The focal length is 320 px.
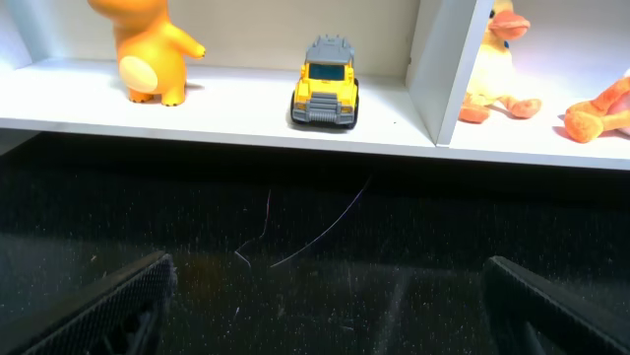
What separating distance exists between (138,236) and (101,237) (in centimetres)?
3.4

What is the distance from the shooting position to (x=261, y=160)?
1.420 ft

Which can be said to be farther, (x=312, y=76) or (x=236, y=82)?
(x=236, y=82)

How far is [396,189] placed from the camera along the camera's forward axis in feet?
1.285

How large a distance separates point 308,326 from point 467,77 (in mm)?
234

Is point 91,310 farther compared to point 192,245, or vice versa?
point 192,245

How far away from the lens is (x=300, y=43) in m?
0.425

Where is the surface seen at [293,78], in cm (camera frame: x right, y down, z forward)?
(-1.9, -13.2, 42.2)

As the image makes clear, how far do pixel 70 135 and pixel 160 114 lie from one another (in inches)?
9.52

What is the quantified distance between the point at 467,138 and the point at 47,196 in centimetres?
45.3

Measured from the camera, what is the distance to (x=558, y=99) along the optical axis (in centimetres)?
40.8

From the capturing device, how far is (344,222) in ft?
1.116

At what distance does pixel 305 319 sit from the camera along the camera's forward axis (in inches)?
9.71

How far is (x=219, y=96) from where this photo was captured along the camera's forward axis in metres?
0.369

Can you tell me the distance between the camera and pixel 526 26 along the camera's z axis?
303mm

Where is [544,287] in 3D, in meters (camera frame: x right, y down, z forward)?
(0.056, 0.026, 0.075)

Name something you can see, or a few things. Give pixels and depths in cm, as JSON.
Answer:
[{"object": "yellow truck", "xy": [327, 84], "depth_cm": 28.3}, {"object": "divider wall", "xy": [448, 68], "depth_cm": 27.5}]

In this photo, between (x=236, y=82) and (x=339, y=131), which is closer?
(x=339, y=131)
